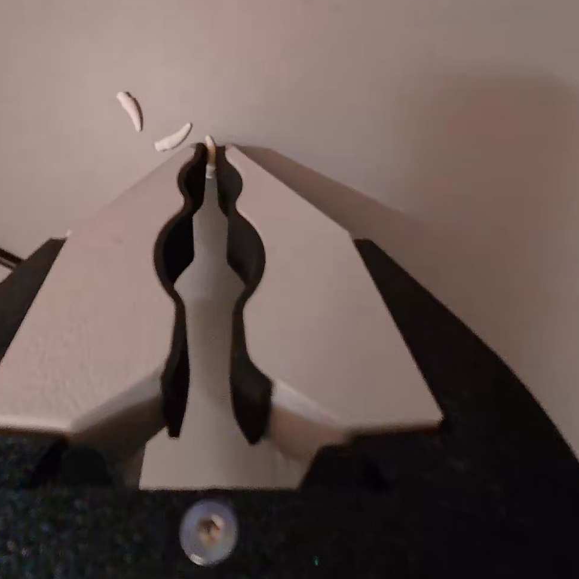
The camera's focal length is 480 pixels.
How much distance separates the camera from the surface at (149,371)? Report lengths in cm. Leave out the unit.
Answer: 7.1
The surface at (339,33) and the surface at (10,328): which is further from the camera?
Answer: surface at (339,33)
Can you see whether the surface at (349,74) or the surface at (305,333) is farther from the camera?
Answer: surface at (349,74)
